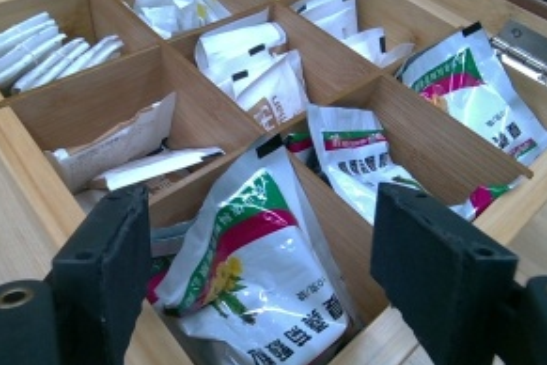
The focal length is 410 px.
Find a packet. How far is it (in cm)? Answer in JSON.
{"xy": [250, 288], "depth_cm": 13.4}
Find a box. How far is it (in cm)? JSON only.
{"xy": [51, 126], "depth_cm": 16.8}
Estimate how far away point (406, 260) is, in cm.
8.3
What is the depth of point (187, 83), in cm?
17.6
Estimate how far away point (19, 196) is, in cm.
21.3
